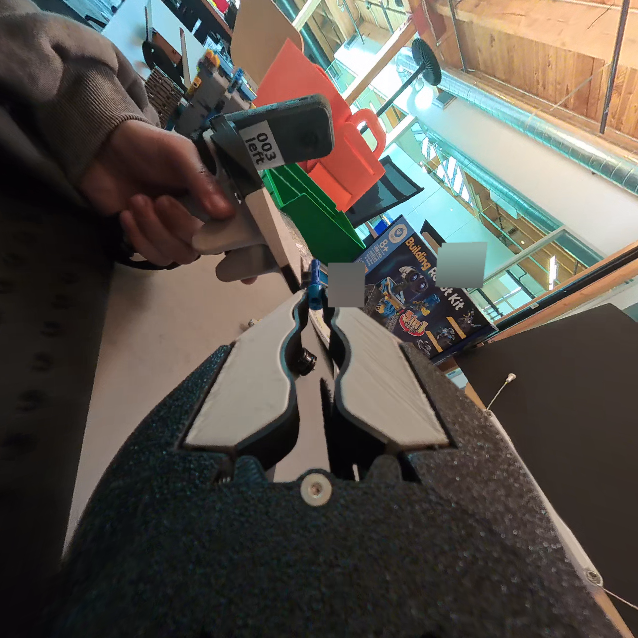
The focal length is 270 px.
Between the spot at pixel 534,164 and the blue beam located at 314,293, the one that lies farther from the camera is the spot at pixel 534,164.
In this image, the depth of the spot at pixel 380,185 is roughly 4.7 feet.
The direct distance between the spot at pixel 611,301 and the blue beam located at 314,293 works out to 13.7 feet.
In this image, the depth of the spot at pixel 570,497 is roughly 1.1 feet.
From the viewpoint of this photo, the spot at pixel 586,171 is 10.7 feet away.
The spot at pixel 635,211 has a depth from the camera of 9.5 feet.
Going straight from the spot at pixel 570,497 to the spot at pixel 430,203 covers 17.1 feet.
